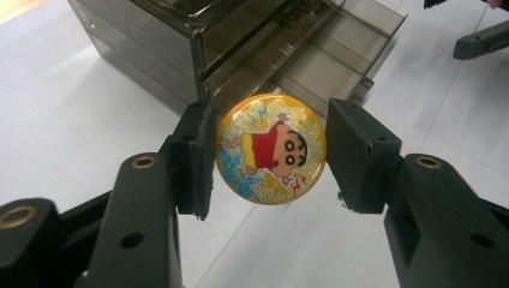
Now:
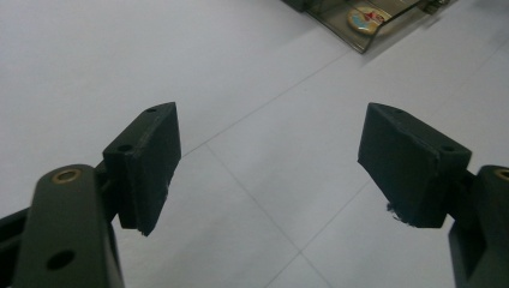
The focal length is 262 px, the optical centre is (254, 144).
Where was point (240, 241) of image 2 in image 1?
out of view
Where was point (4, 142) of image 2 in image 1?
out of view
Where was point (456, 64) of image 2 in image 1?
hidden
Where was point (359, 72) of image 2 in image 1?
[283, 220]
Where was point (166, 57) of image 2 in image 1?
hidden
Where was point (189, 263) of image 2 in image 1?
out of view
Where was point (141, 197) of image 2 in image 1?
on the gripper
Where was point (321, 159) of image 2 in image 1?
out of view
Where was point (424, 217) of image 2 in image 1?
on the gripper
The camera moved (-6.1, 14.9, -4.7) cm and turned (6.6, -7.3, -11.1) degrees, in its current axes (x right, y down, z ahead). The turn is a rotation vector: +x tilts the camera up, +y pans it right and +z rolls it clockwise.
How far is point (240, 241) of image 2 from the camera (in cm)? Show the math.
Same point in image 1: out of view, so can't triangulate
Depth by eye ≈ 14.8 cm
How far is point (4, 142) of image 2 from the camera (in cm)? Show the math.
Same point in image 1: out of view, so can't triangulate
Depth by eye ≈ 16.7 cm
